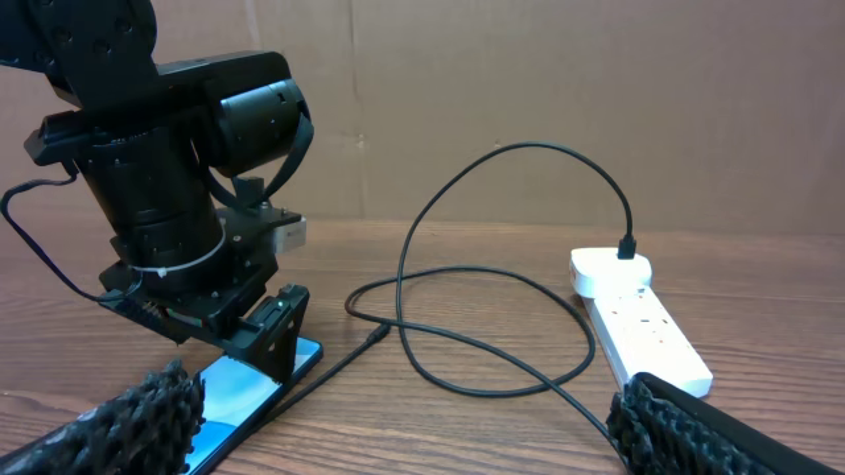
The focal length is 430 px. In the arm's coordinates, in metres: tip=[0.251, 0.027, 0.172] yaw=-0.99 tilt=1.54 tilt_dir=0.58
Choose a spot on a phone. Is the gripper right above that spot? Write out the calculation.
Phone: pixel (242, 393)
Where the gripper would land: below the image
Error right in the image ≈ -0.136 m
Error up in the image ≈ 0.166 m
Image right, in the arm's axes = (cos(yaw), sin(yaw)) = (cos(-0.99), sin(-0.99)) = (0.549, -0.836)
Image up, in the arm's axes = (-sin(yaw), cos(yaw)) = (0.836, 0.549)
Move = error right × image right + error up × image up = -0.136 × (0.549, -0.836) + 0.166 × (0.836, 0.549) = (0.064, 0.205) m
New position = tip + move = (0.251, 0.027) + (0.064, 0.205) = (0.315, 0.232) m
Length of the move = √(0.064² + 0.205²) = 0.215 m
Lined up (within 0.02 m)? 0.215 ≥ 0.02, so no
